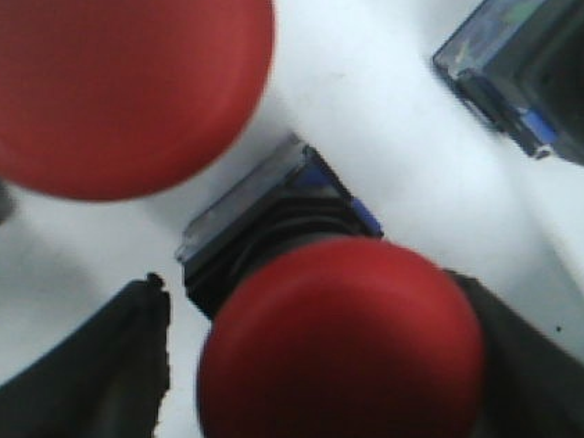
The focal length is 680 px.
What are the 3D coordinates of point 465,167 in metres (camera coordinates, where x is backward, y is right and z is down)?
(-0.168, 0.043, -0.013)

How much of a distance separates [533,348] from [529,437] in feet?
0.042

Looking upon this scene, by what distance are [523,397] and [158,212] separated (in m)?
0.092

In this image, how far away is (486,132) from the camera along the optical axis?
16.7 centimetres

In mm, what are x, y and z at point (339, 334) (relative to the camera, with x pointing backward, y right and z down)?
(-88, 6, 15)

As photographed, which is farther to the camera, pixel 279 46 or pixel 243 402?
pixel 279 46

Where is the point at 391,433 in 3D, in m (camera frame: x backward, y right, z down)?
(-0.091, 0.013, 0.028)

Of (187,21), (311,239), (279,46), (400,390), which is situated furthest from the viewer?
(279,46)

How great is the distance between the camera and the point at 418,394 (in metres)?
0.091

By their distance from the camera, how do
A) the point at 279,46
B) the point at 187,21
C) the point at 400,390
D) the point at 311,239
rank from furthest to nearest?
1. the point at 279,46
2. the point at 311,239
3. the point at 400,390
4. the point at 187,21

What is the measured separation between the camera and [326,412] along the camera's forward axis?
0.090 m

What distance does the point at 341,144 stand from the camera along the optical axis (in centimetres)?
15.9

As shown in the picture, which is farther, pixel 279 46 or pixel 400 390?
pixel 279 46

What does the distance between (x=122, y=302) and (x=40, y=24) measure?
0.056 m

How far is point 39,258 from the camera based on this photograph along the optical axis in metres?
0.152

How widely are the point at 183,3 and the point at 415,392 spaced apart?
57 millimetres

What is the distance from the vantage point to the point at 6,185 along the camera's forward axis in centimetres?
14.5

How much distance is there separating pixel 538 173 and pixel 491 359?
8.9 centimetres

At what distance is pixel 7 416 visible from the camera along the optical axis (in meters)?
0.078

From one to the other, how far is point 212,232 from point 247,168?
26 mm

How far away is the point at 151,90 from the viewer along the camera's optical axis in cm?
7.1

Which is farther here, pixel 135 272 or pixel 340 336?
pixel 135 272

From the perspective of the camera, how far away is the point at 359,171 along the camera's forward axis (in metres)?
0.162
